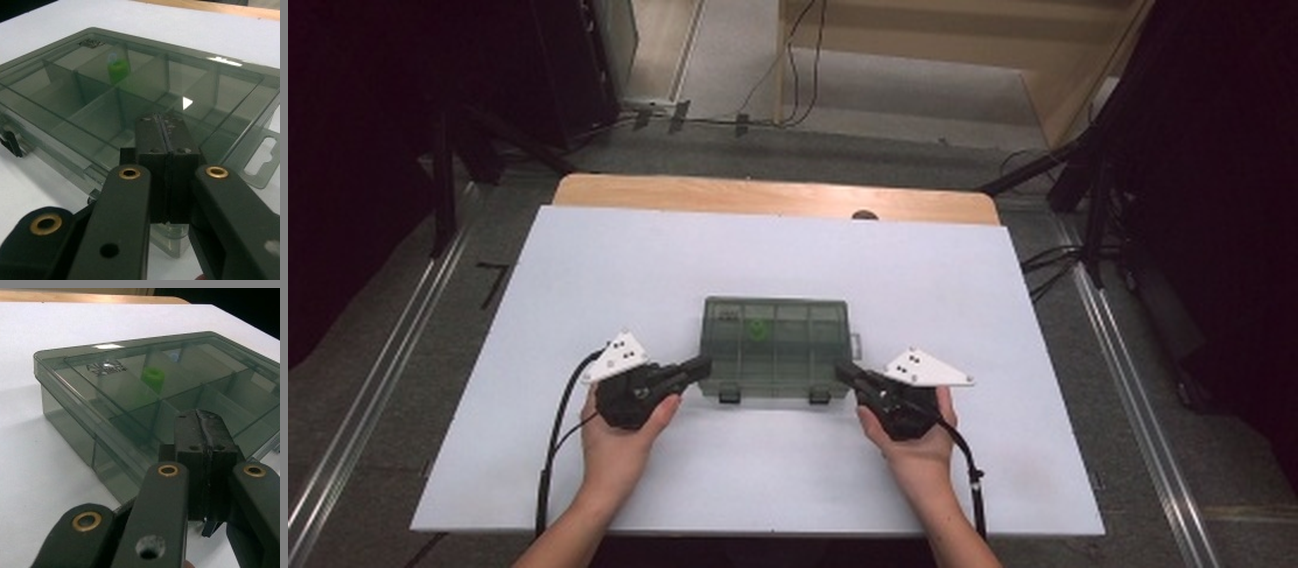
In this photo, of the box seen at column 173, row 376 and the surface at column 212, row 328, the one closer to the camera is the box seen at column 173, row 376.
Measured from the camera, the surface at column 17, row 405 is 19.2 cm away.
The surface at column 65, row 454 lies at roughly 16.7 cm from the camera.
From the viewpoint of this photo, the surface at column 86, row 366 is 17.5 cm away.
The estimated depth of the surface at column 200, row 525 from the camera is 14.3 cm.
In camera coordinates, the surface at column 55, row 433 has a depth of 17.9 cm.
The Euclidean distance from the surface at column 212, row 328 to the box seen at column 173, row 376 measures 29.9 cm.
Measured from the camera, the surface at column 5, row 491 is 14.1 cm away.
